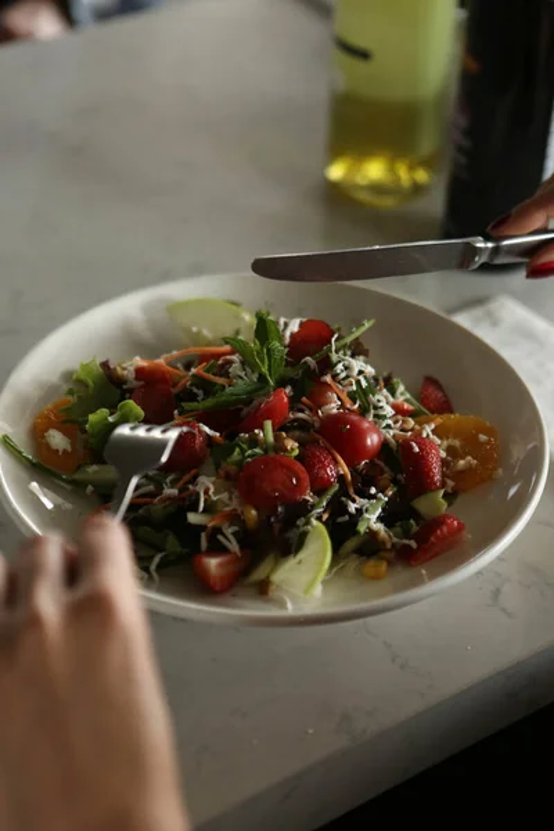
distance between the mandarin orange segment at (466, 449) and the green apple slice at (211, 320)	17.5 cm
the mandarin orange segment at (466, 449) distance from lens	77.5 cm
camera range to the shredded carrot at (198, 352)	82.1 cm
the fork camera range	70.6 cm
pixel (155, 550) depth	71.6 cm
distance from camera to the green lettuce leaf at (230, 396)	75.7 cm
Distance (pixel (258, 691), the sliced strawberry at (420, 466))	14.6 cm
the green apple slice at (211, 320) camera range	84.7 cm
